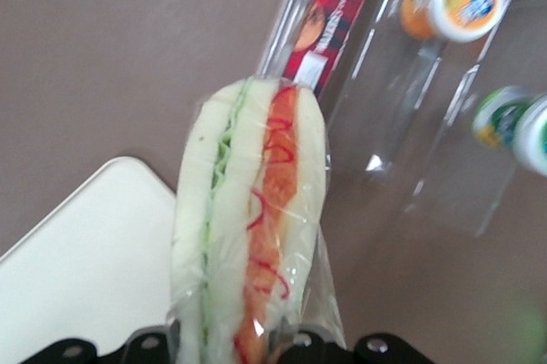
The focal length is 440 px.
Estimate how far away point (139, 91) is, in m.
0.502
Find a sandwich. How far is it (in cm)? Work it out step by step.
Location: (252, 180)
Edge pixels: (172, 246), (311, 258)
Size in pixels = sqrt((311 - 172)^2 + (258 - 246)^2) = 140 px
Actual size: about 4.4 cm
Depth = focal length * actual size / size in pixels = 440 * 4.4 / 140 = 13.8 cm
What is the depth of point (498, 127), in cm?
33.8
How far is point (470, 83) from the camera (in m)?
0.510
